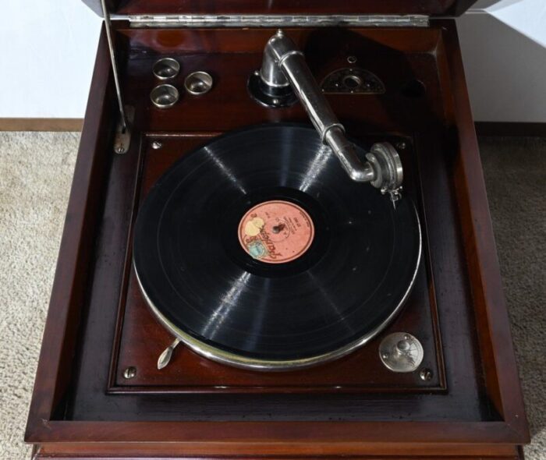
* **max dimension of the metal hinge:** 38.2 cm
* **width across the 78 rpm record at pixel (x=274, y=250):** 30.1 cm
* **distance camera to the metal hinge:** 122.8 cm
